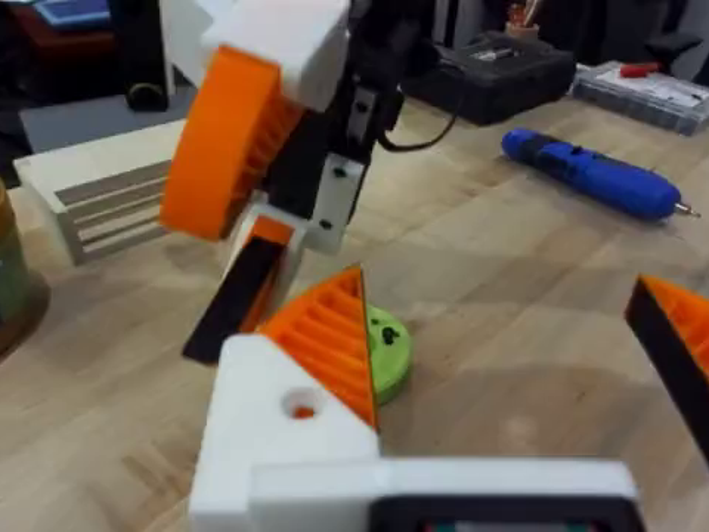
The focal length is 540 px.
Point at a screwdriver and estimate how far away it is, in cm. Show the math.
Location: (628, 186)
Endpoints: (502, 144), (697, 213)
Apparent span = sqrt((697 - 502)^2 + (213 - 144)^2) = 207 px
Actual span ≈ 22.0 cm
Depth = focal length * actual span / apparent span = 540 * 22.0 / 207 = 57.4 cm
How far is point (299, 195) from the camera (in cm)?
26.6
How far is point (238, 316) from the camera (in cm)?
21.9
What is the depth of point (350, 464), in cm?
10.4
